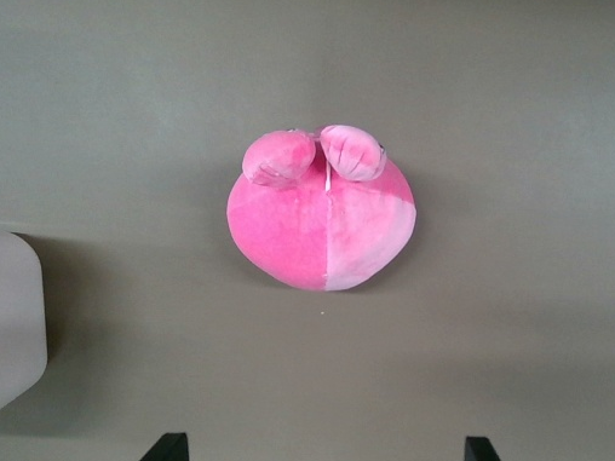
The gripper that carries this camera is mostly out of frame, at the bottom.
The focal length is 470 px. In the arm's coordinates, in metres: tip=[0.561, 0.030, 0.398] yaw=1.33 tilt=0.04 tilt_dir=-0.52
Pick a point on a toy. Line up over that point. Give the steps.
Toy: at (323, 222)
Where the gripper would land: (352, 287)
Error right in the picture ≈ -0.022 m
Error up in the picture ≈ 0.069 m
Picture right, in the arm's axes = (cos(yaw), sin(yaw)) = (cos(1.33), sin(1.33)) = (0.238, 0.971)
Picture up, in the arm's axes = (-sin(yaw), cos(yaw)) = (-0.971, 0.238)
Move = error right * picture right + error up * picture up = -0.022 * (0.238, 0.971) + 0.069 * (-0.971, 0.238) = (-0.072, -0.005) m
Target = tip + move = (0.561, 0.030) + (-0.072, -0.005) = (0.489, 0.025) m
Distance to move = sqrt((-0.072)^2 + (-0.005)^2) = 0.072 m
Already lined up (within 0.02 m)? 0.072 >= 0.02, so no
